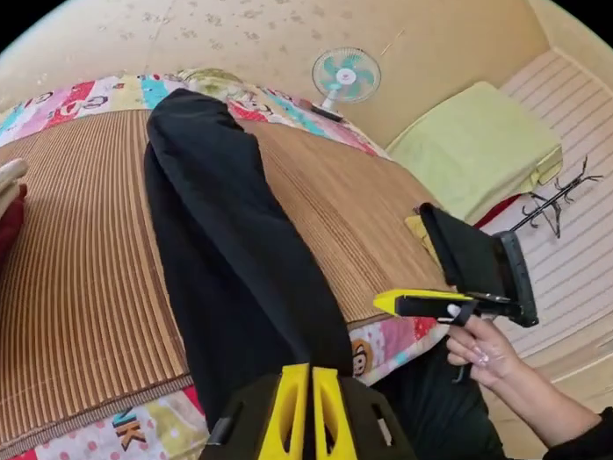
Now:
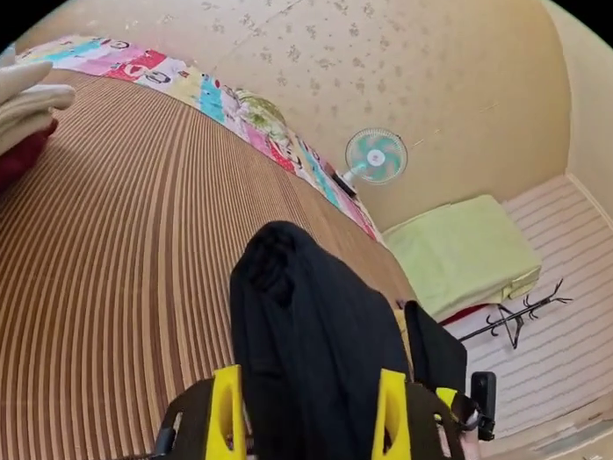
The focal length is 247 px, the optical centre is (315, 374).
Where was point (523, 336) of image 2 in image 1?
[565, 223]
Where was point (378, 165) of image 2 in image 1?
[351, 83]
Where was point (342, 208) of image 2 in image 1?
[331, 135]
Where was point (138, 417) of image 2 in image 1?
[156, 353]
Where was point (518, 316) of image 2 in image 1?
[554, 202]
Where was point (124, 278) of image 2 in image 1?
[127, 263]
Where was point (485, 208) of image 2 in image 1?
[484, 96]
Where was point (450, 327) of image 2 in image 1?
[488, 226]
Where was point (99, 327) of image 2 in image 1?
[117, 302]
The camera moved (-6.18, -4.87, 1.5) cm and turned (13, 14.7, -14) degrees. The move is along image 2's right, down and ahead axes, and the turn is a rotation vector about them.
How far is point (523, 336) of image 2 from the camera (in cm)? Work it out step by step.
Same point in image 1: (565, 223)
Lens distortion: too large to triangulate
Estimated depth ≈ 165.4 cm
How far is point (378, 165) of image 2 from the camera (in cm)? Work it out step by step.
Same point in image 1: (351, 83)
Lens distortion: too large to triangulate
Estimated depth ≈ 98.6 cm
